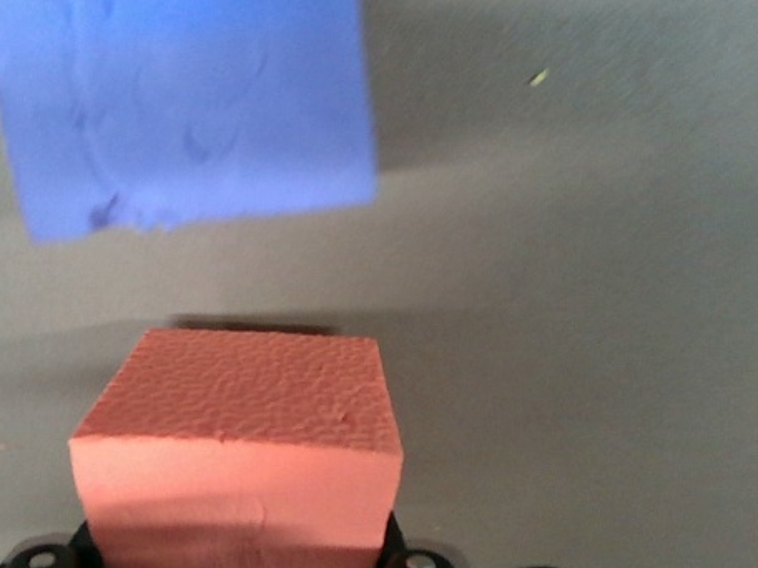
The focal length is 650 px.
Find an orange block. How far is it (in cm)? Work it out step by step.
Position in the image: (238, 454)
Edge pixels: (83, 504), (393, 504)
Size in the image = 393 − 83 = 310 px
Real size ≈ 5.8 cm
Depth = focal length × real size ÷ size in the image = 650 × 5.8 ÷ 310 = 12.2 cm
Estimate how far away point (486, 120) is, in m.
0.162
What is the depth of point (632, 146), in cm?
16.4
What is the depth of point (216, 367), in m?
0.148
